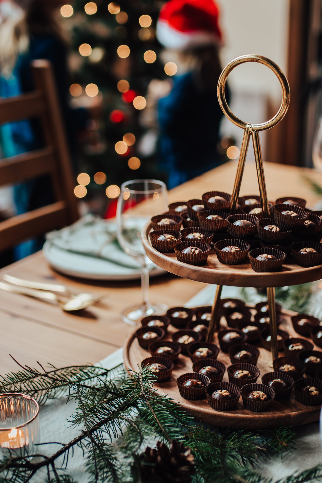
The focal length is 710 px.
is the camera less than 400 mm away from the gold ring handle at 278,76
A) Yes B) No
B)

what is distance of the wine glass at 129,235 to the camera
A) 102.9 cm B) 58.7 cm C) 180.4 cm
A)

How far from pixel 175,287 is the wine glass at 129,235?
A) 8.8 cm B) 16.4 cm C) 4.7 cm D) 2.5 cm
B)

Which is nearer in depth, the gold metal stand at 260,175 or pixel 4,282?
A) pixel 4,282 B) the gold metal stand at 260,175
B)

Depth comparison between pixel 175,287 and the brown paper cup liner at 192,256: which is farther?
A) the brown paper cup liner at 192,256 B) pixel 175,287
B)

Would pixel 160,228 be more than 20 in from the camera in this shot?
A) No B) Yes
B)

